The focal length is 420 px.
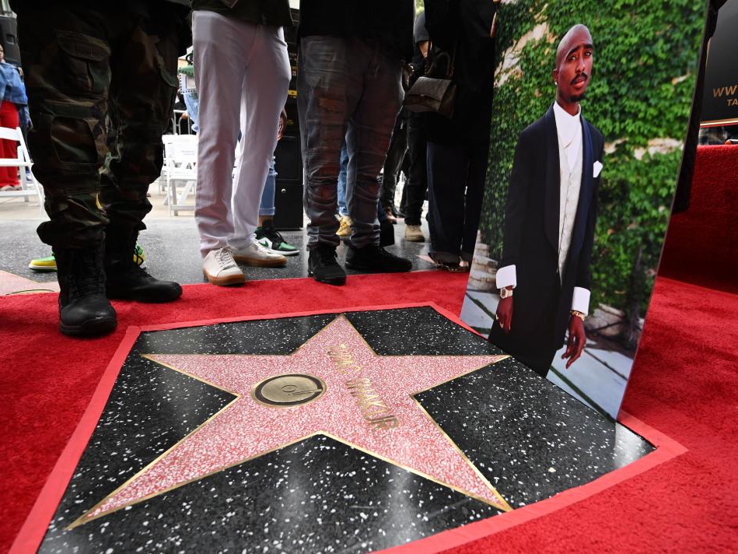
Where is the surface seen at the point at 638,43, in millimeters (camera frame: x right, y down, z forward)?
(469, -406, 739)

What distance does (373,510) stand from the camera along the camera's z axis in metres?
0.57

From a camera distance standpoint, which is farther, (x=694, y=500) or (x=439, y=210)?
(x=439, y=210)

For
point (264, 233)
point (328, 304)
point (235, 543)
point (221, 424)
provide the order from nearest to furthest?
1. point (235, 543)
2. point (221, 424)
3. point (328, 304)
4. point (264, 233)

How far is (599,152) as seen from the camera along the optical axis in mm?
813

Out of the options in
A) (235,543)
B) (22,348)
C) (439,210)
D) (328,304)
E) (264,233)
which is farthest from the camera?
(264,233)

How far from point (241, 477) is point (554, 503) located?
0.45m

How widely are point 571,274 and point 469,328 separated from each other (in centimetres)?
41

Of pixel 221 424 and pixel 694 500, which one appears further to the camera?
pixel 221 424

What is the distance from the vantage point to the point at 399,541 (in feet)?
1.72

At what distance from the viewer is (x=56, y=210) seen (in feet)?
3.43

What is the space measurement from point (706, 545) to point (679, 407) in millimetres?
406

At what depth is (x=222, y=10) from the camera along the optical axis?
4.63 ft

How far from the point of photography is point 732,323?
1.38m

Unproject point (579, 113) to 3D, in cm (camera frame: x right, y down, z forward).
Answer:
(42, -33, 85)

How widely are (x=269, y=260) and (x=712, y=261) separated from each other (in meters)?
1.93

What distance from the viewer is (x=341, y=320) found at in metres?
1.26

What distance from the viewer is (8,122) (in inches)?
175

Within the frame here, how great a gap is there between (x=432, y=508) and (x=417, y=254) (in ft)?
6.22

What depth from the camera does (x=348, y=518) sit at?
1.82 ft

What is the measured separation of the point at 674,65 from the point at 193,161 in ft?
14.8

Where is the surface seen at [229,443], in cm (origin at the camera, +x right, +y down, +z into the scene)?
(-23, 27, 69)

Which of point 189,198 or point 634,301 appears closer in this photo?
point 634,301
